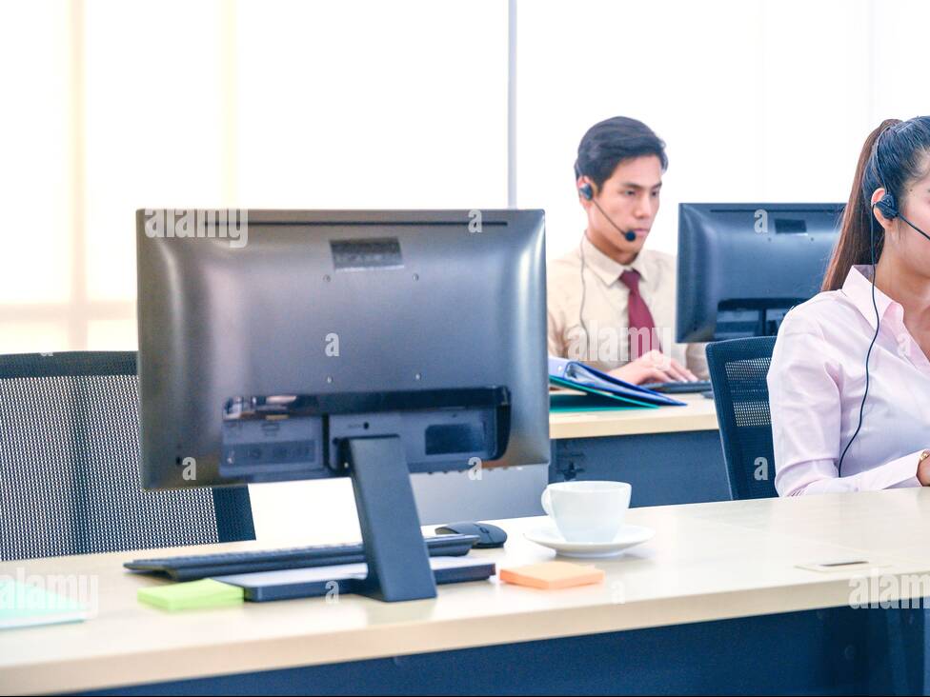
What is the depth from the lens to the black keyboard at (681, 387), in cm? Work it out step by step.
Edges: (647, 389), (711, 386)
Actual size across the view ≈ 16.9 cm
Apparent size = √((711 − 647)² + (389 − 386)²) = 64 px
Focal length ≈ 1390 px
Distance from the camera = focal length × actual size / apparent size = 1390 × 16.9 / 64 = 367.0 cm
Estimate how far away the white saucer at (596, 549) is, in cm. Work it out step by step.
Edges: (524, 535), (652, 534)
Actual size across the view ≈ 15.5 cm
Apparent size = √((652 − 524)² + (535 − 534)²) = 128 px
Distance from the camera = focal length × actual size / apparent size = 1390 × 15.5 / 128 = 168.3 cm
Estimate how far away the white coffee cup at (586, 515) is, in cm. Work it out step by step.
Edges: (542, 504), (629, 504)
Actual size across the view ≈ 10.7 cm
Apparent size = 629 − 542 = 87 px
Distance from the camera = focal length × actual size / apparent size = 1390 × 10.7 / 87 = 171.0 cm
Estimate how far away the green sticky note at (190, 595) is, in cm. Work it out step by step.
Edges: (137, 599), (243, 591)
Actual size across the view ≈ 11.0 cm
Apparent size = √((243 − 137)² + (599 − 591)²) = 106 px
Distance from the camera = focal length × actual size / apparent size = 1390 × 11.0 / 106 = 144.2 cm
